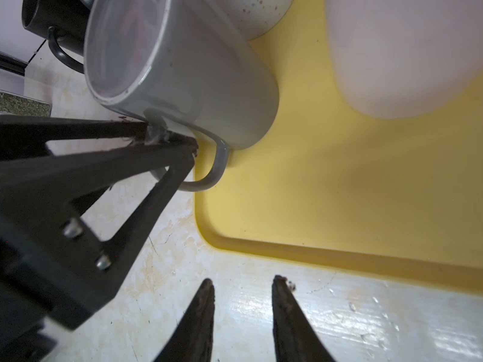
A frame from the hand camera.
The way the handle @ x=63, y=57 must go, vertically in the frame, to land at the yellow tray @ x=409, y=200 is down.
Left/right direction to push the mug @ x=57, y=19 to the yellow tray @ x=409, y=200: right.
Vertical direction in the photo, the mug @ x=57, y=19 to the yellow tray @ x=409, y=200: down.
